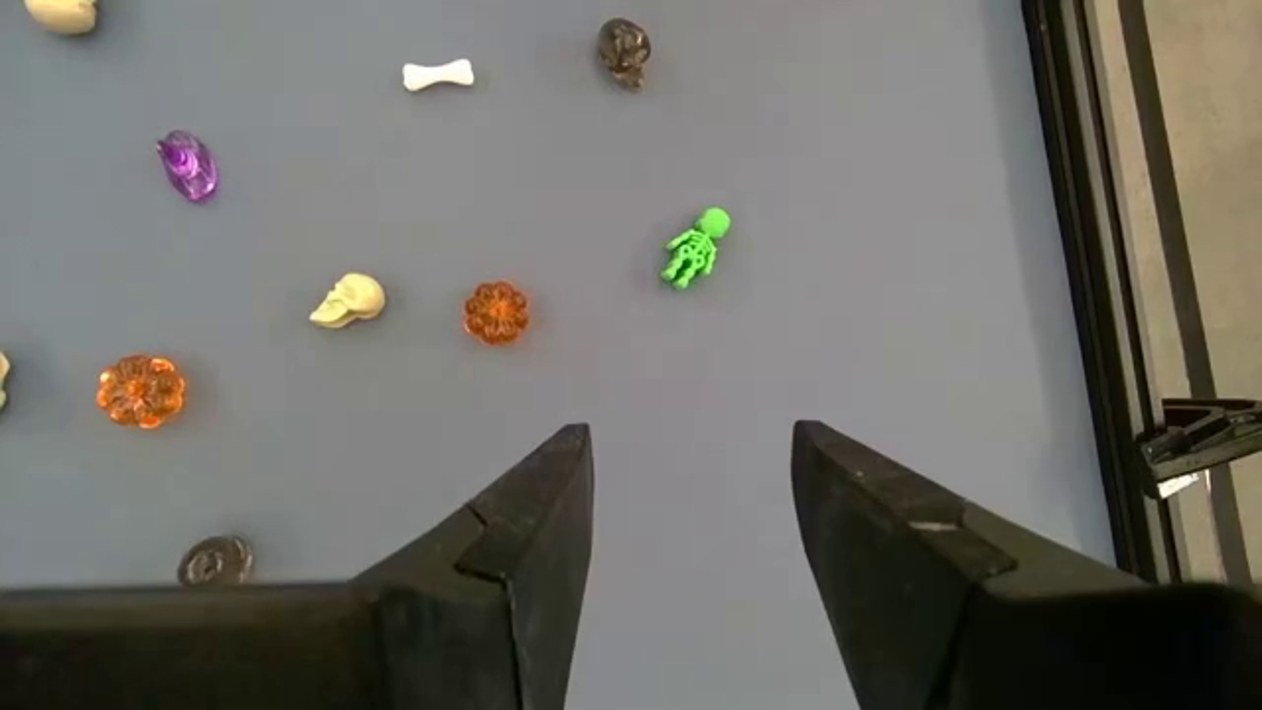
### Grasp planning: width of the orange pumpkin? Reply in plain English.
Measured across, the orange pumpkin comes to 2.3 centimeters.

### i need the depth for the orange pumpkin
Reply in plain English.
The depth of the orange pumpkin is 23.1 centimeters.

